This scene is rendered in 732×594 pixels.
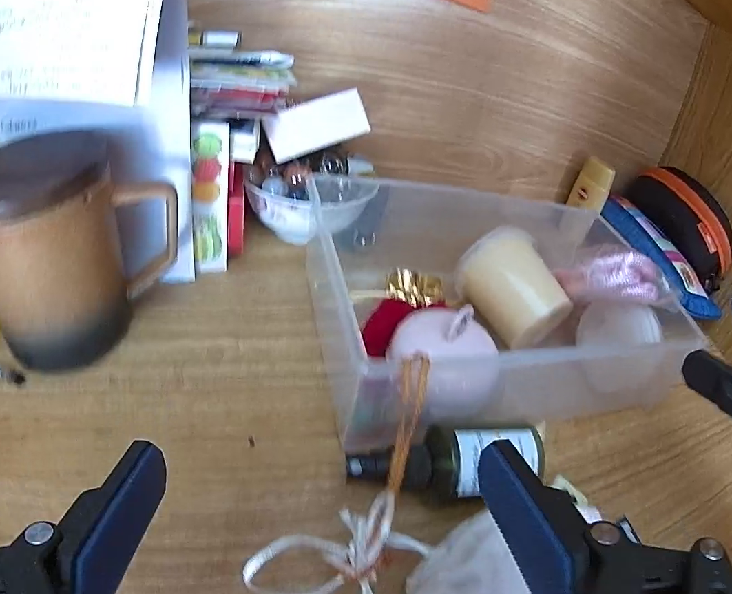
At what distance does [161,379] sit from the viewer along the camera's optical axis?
0.21 m

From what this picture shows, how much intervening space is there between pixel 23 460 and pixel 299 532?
14.8cm

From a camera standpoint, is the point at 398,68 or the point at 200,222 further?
the point at 398,68

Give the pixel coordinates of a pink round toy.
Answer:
(444,345)

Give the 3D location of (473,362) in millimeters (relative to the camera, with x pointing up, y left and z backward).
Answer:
(-26, -44, -167)

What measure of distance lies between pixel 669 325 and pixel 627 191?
281mm

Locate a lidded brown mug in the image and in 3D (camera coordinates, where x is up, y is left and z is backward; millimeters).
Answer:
(48, 257), at (21, 143, -153)

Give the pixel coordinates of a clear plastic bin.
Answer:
(523, 382)

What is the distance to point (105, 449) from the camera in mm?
171

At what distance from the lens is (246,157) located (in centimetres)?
24.9

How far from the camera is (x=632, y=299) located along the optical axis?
243mm

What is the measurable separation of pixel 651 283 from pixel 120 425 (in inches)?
13.17

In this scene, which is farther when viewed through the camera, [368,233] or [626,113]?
[626,113]

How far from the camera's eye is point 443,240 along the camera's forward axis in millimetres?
326

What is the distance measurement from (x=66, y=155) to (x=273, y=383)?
0.17 metres

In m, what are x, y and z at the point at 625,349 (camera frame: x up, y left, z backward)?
(-0.025, -0.143, -0.199)

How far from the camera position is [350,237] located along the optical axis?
1.048 ft

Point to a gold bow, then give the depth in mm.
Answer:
(415, 287), 268 mm

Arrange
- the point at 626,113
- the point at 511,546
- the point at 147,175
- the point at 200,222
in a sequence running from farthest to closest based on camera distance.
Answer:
the point at 626,113, the point at 200,222, the point at 147,175, the point at 511,546

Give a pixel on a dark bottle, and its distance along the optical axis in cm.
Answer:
(460, 457), 17.1 cm

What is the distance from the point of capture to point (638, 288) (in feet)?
0.78

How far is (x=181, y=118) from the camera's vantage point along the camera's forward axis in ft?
0.67
